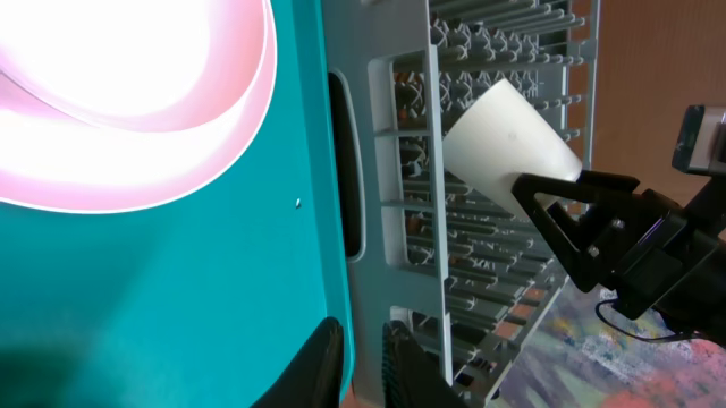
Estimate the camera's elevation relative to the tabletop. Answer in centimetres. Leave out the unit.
22.8
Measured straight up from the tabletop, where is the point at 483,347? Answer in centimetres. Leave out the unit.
5.8
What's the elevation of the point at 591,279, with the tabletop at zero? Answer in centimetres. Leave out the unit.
18.4
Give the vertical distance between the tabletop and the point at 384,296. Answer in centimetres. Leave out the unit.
4.3
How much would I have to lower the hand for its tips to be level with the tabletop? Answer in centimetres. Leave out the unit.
16.6
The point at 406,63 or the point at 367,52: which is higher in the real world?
point at 406,63
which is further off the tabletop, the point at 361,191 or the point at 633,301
point at 633,301
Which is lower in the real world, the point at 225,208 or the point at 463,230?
point at 225,208
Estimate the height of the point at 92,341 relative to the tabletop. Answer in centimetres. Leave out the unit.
0.0
